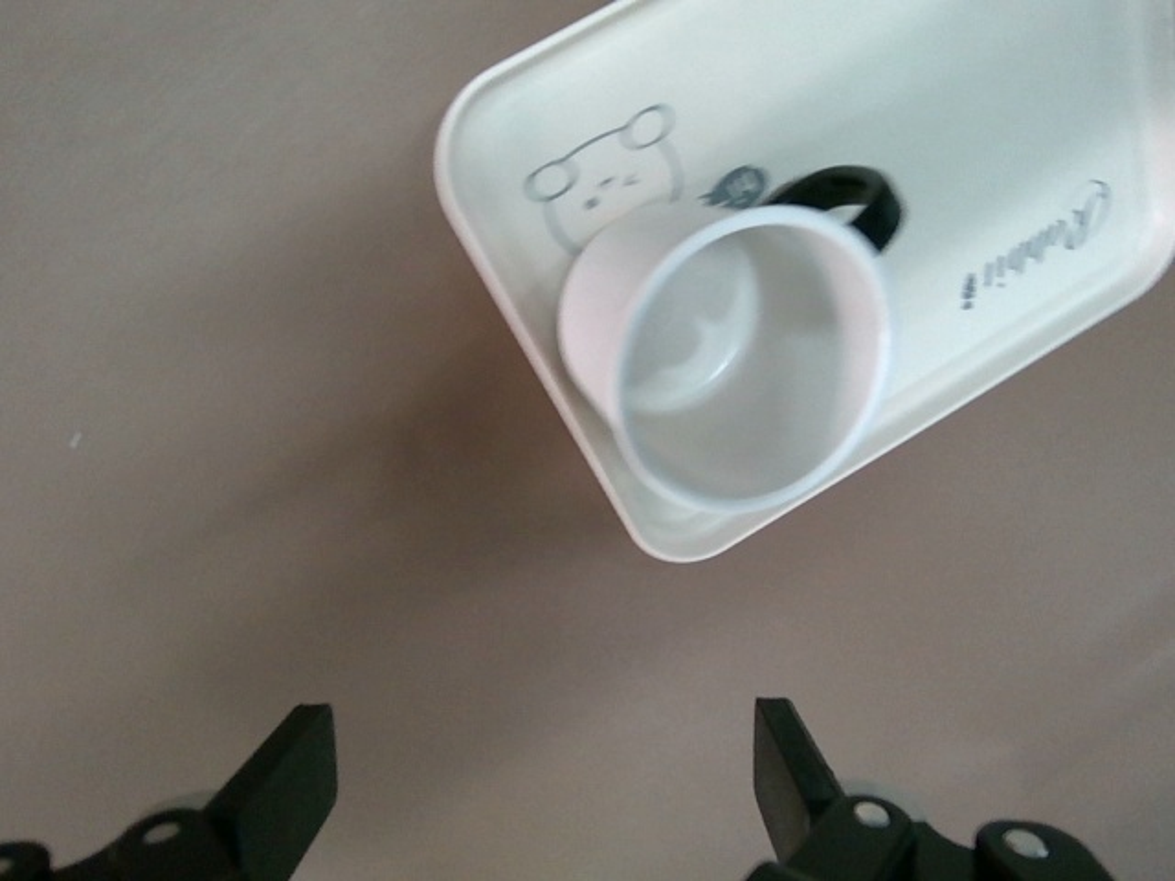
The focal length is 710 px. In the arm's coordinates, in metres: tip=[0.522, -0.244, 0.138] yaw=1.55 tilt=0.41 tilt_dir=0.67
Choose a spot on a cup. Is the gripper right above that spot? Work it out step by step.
Cup: at (724, 334)
Going straight down, the gripper lands at: (471, 469)
Error right in the picture ~ 0.111 m
Error up in the picture ~ 0.046 m
Picture right, in the arm's axes = (cos(yaw), sin(yaw)) = (cos(1.55), sin(1.55)) = (0.021, 1.000)
Picture up, in the arm's axes = (-sin(yaw), cos(yaw)) = (-1.000, 0.021)
Move = error right * picture right + error up * picture up = 0.111 * (0.021, 1.000) + 0.046 * (-1.000, 0.021) = (-0.044, 0.112) m
New position = tip + move = (0.522, -0.244) + (-0.044, 0.112) = (0.478, -0.132) m
Length of the move = sqrt((-0.044)**2 + 0.112**2) = 0.120 m
Lined up (within 0.02 m)? 0.120 >= 0.02, so no
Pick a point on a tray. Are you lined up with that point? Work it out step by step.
Tray: at (1018, 120)
Going straight down, the gripper lands at: (471, 469)
Error right in the picture ~ 0.245 m
Error up in the picture ~ 0.128 m
Picture right, in the arm's axes = (cos(yaw), sin(yaw)) = (cos(1.55), sin(1.55)) = (0.021, 1.000)
Picture up, in the arm's axes = (-sin(yaw), cos(yaw)) = (-1.000, 0.021)
Move = error right * picture right + error up * picture up = 0.245 * (0.021, 1.000) + 0.128 * (-1.000, 0.021) = (-0.123, 0.248) m
New position = tip + move = (0.522, -0.244) + (-0.123, 0.248) = (0.399, 0.004) m
Length of the move = sqrt((-0.123)**2 + 0.248**2) = 0.277 m
Lined up (within 0.02 m)? 0.277 >= 0.02, so no
